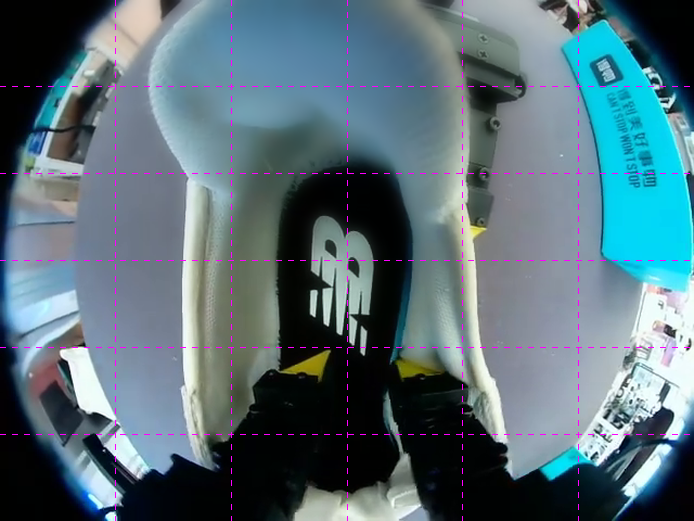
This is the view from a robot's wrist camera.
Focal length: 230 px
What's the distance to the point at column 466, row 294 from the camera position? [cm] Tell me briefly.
Approximately 6.9 centimetres.
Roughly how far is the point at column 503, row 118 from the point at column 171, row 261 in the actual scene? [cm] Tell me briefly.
roughly 27.4 centimetres
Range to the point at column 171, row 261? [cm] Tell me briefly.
The point at column 171, row 261 sits about 12.2 centimetres away.
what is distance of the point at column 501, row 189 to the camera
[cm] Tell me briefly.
13.4 centimetres or so.
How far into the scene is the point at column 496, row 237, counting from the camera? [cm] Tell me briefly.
Depth: 13.7 centimetres.
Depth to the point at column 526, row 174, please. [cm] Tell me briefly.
The depth is 13.4 centimetres.
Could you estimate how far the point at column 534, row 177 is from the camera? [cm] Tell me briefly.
Approximately 13.5 centimetres.
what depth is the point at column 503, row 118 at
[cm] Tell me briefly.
Around 12.7 centimetres.
